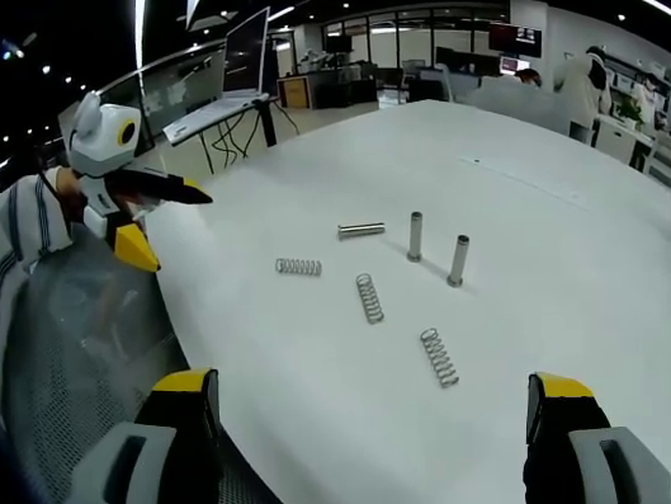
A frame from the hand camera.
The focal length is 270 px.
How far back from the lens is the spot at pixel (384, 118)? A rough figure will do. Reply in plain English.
The distance between the lens and the spot at pixel (384, 118) is 0.80m.
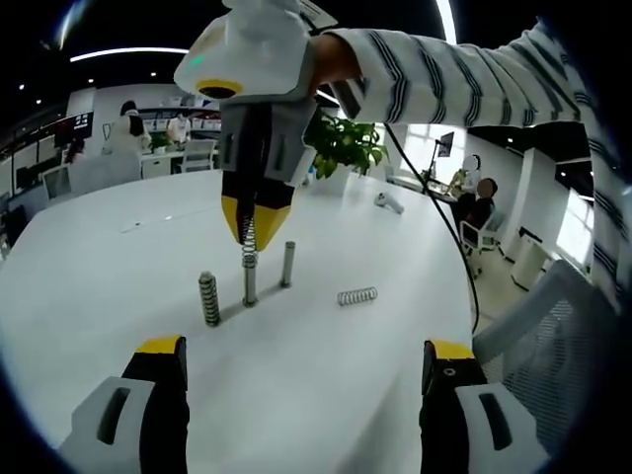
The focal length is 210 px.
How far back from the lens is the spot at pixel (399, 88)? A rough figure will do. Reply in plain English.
The distance between the lens and the spot at pixel (399, 88) is 0.13m.
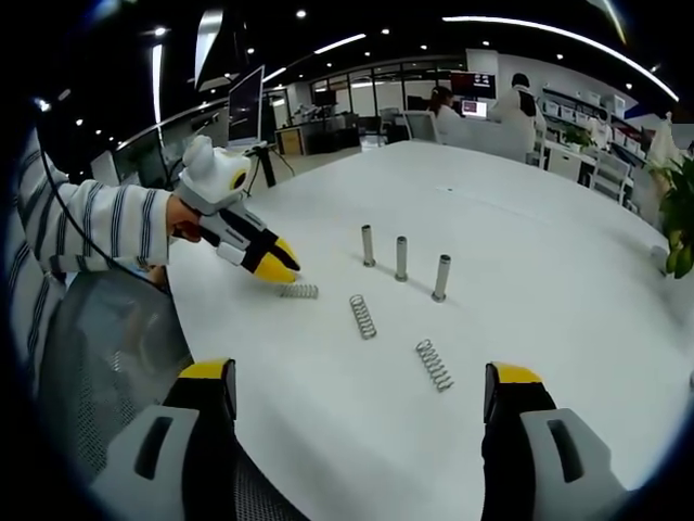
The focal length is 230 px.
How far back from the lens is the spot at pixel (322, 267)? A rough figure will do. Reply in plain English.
The distance between the lens and the spot at pixel (322, 267) is 0.32m.
